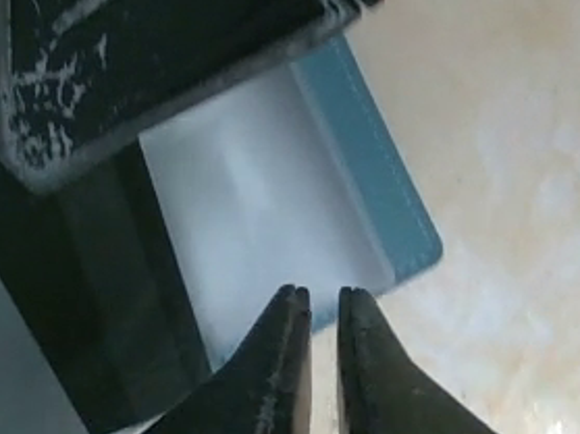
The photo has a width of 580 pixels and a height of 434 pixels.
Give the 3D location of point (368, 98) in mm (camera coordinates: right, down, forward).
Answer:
(19, -28, 210)

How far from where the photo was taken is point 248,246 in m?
0.201

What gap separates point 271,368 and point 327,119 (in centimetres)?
10.5

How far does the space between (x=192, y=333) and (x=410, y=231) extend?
0.191 ft

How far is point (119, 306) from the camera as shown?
19.1 cm

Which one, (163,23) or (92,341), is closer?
(163,23)

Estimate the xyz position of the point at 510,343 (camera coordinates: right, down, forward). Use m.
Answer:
(0.059, 0.034, 0.239)

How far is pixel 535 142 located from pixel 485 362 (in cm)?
6.0

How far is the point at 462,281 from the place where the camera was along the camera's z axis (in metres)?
0.232

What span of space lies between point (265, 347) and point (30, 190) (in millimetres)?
83

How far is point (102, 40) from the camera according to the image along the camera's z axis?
149 mm

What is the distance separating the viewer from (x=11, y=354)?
0.185 m

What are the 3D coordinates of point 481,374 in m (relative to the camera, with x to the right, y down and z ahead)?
(0.051, 0.042, 0.237)

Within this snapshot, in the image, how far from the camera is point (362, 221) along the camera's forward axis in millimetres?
211

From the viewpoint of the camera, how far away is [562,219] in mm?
241

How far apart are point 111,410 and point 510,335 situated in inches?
4.23

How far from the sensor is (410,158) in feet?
0.731

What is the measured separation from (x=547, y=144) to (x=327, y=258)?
2.85 inches

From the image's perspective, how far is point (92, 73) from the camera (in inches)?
6.04
